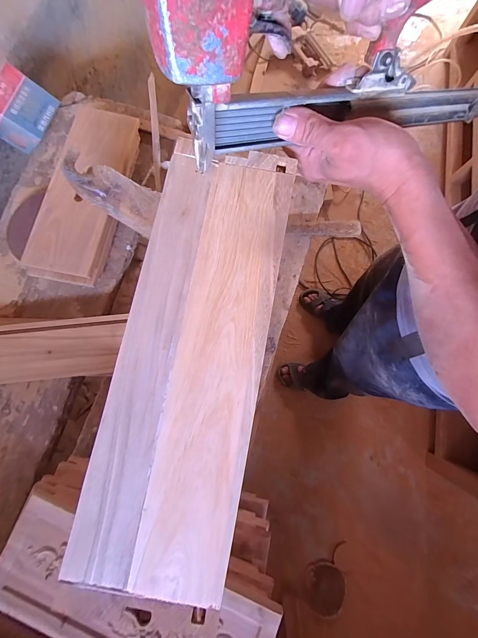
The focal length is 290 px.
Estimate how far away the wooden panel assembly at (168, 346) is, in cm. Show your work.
Opposite edges: (226, 158), (139, 597)
Actual size ~ 34.9 cm
Size in the image = sqrt((226 - 139)**2 + (597 - 158)**2) = 448 px
Distance from the camera = focal length * actual size / size in the image = 290 * 34.9 / 448 = 22.6 cm
